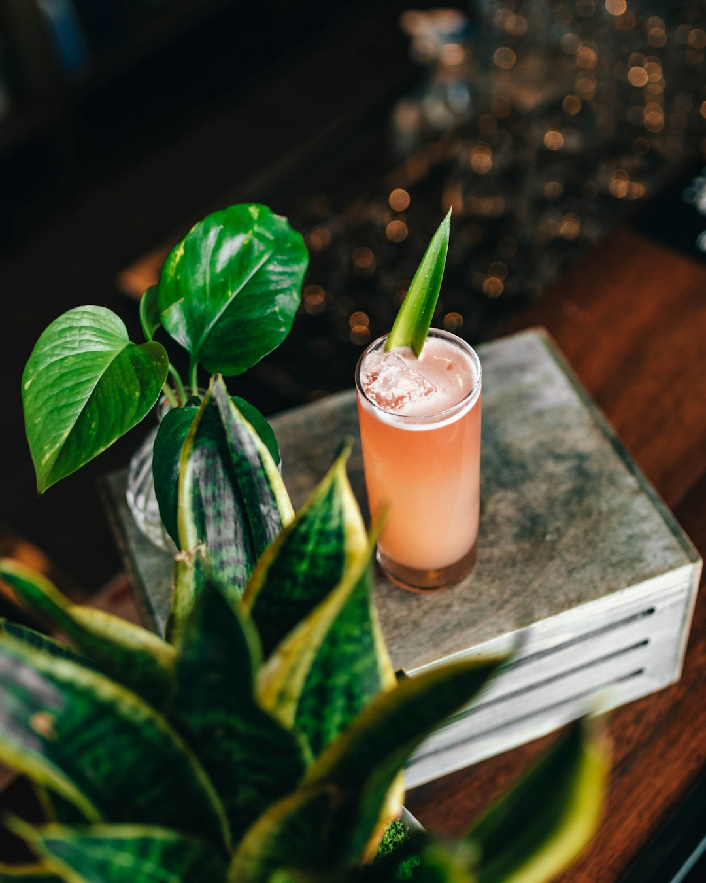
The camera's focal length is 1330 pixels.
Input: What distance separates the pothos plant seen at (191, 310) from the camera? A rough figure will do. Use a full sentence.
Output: Measured from the camera, the pothos plant seen at (191, 310) is 70 centimetres away.
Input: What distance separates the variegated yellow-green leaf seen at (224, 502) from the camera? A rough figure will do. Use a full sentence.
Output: Measured from the camera, the variegated yellow-green leaf seen at (224, 502) is 62 centimetres away.
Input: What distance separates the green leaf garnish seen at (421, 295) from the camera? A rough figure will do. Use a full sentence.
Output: Measured from the camera, the green leaf garnish seen at (421, 295) is 65 centimetres away.
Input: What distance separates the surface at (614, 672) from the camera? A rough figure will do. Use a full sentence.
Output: Measured from the camera, the surface at (614, 672) is 79 centimetres away.
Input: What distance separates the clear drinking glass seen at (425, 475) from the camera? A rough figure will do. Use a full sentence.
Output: Measured from the camera, the clear drinking glass seen at (425, 475) is 70 centimetres away.
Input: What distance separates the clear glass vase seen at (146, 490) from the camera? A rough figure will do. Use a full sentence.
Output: Measured from the camera, the clear glass vase seen at (146, 490) is 78 centimetres away.
